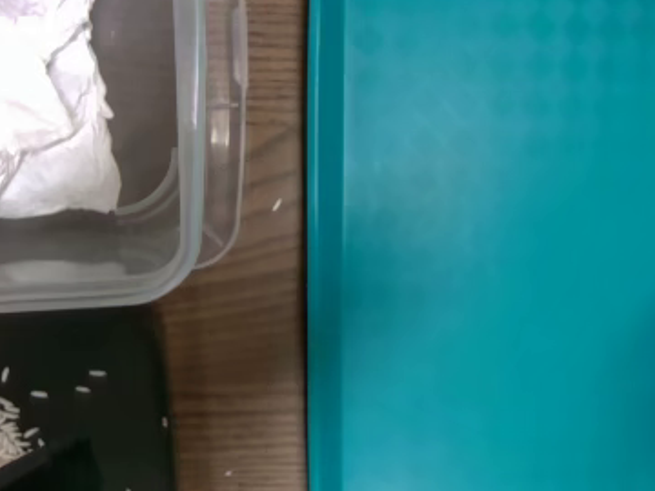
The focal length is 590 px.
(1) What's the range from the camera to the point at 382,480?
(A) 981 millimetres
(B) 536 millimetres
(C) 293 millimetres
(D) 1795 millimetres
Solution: C
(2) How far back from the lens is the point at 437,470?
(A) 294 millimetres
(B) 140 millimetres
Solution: A
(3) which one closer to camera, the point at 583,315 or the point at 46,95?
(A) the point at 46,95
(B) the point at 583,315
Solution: A
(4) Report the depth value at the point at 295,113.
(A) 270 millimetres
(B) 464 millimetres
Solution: A
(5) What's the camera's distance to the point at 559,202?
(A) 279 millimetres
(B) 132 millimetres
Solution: A
